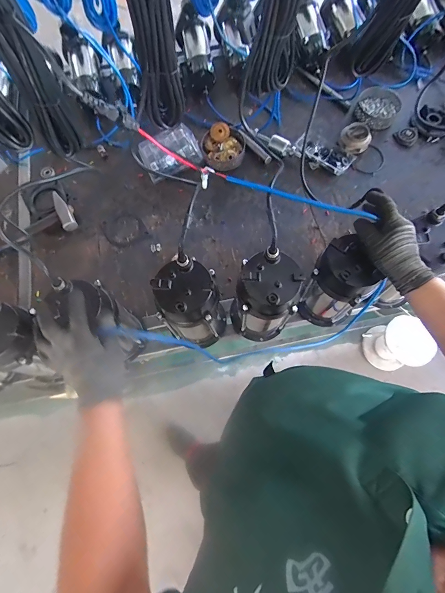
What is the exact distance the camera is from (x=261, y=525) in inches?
10.14

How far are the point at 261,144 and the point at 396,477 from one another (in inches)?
37.49

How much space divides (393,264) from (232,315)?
0.40 metres

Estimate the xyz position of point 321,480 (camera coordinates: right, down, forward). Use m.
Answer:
(0.083, 0.154, 0.261)

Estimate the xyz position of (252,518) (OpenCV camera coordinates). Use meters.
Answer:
(0.026, 0.190, 0.268)

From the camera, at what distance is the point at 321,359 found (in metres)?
1.54

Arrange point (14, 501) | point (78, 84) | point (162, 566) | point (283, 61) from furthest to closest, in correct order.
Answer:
1. point (14, 501)
2. point (162, 566)
3. point (78, 84)
4. point (283, 61)

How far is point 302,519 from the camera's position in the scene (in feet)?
0.79

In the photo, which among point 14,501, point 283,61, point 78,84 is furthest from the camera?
point 14,501

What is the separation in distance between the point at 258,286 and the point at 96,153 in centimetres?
77.6

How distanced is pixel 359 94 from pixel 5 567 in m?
2.27

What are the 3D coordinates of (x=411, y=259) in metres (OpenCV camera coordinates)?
(0.307, -0.060, 0.509)

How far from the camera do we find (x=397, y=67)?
111.6cm

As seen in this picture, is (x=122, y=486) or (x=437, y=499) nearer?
(x=437, y=499)

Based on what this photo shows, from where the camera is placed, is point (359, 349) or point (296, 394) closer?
point (296, 394)

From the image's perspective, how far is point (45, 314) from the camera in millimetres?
501

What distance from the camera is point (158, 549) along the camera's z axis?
1.28 metres

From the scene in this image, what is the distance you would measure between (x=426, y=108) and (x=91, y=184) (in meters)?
1.10

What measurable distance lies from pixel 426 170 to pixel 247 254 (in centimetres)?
64.8

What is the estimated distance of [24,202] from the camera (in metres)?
0.95

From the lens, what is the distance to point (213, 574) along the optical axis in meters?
0.24

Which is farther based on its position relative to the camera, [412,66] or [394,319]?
[394,319]

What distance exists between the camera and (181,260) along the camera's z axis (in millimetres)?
567
